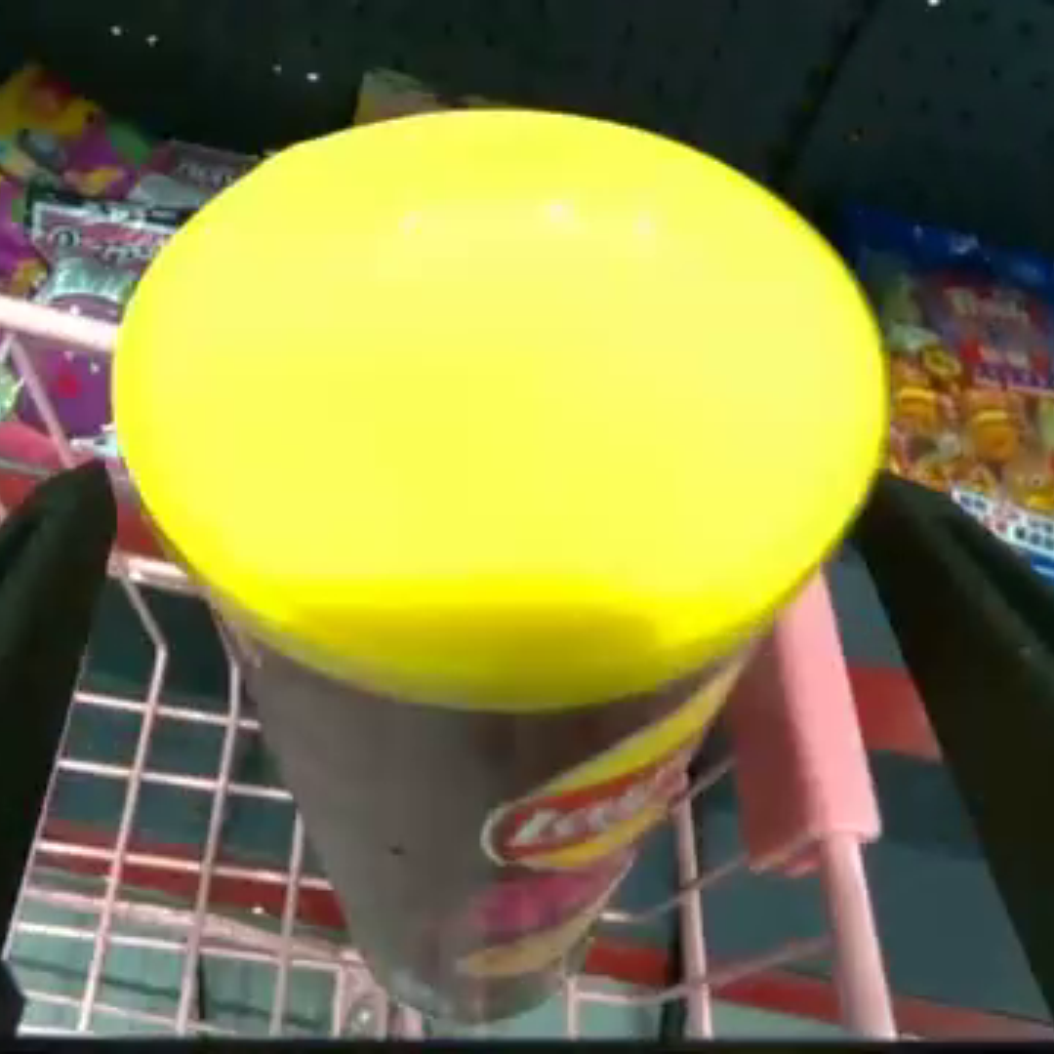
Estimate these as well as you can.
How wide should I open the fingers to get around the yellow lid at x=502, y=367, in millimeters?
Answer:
~72 mm.
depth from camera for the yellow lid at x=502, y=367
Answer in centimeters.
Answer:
~8.9 cm.
